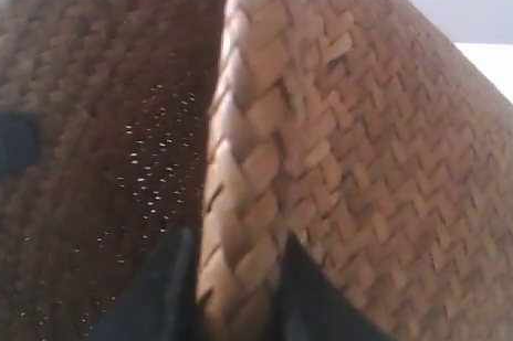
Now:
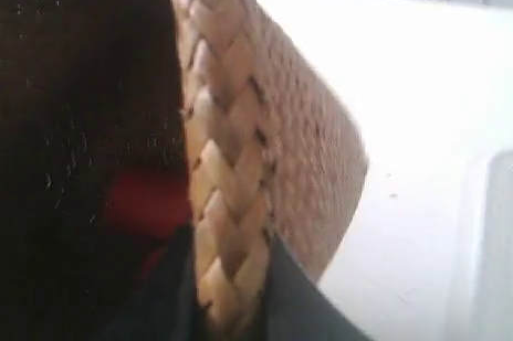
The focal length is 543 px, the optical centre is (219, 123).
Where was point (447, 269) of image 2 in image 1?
out of view
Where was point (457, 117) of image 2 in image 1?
out of view
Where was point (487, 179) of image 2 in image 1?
out of view
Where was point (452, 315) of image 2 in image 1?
out of view
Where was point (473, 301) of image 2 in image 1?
out of view
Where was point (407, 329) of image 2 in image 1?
out of view
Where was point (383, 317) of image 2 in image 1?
out of view
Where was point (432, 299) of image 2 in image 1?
out of view
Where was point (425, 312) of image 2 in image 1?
out of view
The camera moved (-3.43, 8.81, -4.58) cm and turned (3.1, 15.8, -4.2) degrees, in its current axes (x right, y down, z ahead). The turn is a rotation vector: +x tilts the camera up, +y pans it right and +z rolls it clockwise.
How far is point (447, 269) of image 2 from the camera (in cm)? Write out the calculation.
Same point in image 1: out of view, so can't triangulate
Depth by eye ≈ 38.5 cm
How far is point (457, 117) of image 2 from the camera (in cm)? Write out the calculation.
Same point in image 1: out of view, so can't triangulate
Depth by eye ≈ 50.3 cm
